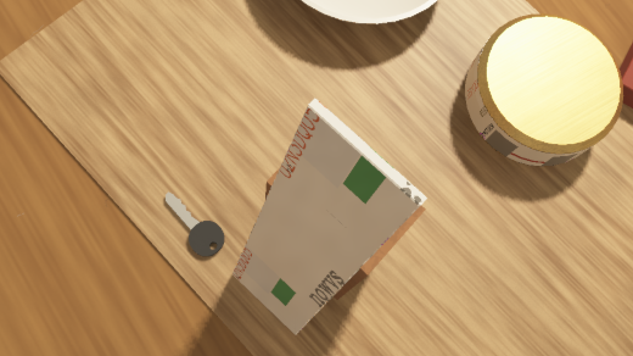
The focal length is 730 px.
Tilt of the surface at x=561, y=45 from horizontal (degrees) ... 0°
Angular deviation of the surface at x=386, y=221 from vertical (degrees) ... 12°
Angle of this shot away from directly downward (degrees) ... 15°
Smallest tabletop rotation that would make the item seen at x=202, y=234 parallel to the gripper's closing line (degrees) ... 57°
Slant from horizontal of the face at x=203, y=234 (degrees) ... 0°
